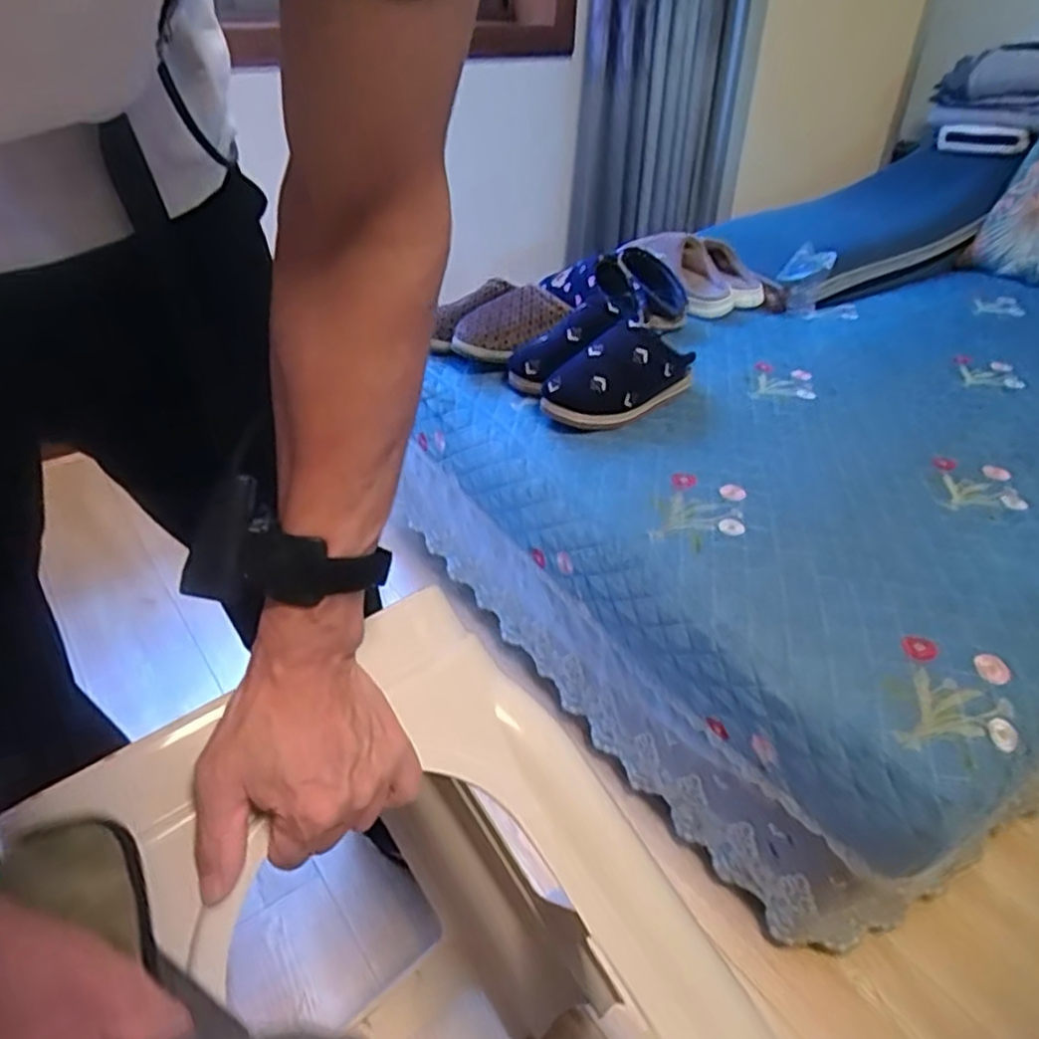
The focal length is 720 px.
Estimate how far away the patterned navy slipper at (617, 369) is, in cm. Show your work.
Edge pixels: (559, 423), (668, 344)
True size parallel to the image plane: about 19.0 cm
Apparent size = sqrt((668 - 559)^2 + (423 - 344)^2) = 135 px
Distance from the camera = focal length * true size / apparent size = 720 * 19.0 / 135 = 101.3 cm
